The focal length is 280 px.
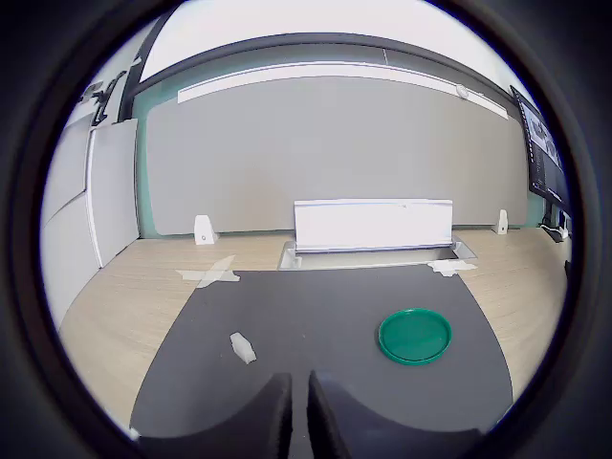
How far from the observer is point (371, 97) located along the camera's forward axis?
1.333ft

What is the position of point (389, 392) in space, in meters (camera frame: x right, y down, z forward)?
(0.070, 0.135, 0.182)

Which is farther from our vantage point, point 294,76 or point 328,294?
point 294,76

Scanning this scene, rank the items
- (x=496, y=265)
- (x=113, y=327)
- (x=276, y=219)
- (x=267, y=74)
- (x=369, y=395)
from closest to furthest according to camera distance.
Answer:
(x=369, y=395)
(x=113, y=327)
(x=496, y=265)
(x=267, y=74)
(x=276, y=219)

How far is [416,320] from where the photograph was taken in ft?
0.88

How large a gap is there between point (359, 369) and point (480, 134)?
51.4cm

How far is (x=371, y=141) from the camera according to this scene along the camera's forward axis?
1.444 feet

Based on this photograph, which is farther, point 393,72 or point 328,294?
point 393,72

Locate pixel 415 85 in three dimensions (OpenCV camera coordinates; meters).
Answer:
(0.205, -0.291, 0.385)

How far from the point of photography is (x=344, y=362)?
0.23 metres

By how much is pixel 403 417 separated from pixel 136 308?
0.37 metres

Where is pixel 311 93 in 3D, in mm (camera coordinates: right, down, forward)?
(5, -253, 410)

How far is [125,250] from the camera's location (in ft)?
1.67

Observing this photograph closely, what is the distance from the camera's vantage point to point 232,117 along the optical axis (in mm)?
430

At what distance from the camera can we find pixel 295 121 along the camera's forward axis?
0.43m

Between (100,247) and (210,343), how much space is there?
0.41 m

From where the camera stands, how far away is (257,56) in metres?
0.43

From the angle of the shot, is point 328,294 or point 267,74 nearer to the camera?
point 328,294

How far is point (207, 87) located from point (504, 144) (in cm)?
67.7

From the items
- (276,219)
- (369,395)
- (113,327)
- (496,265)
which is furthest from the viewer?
(276,219)

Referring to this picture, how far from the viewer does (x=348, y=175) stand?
46.8 cm

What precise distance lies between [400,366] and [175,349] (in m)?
0.24

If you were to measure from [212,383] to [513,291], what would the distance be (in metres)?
0.42
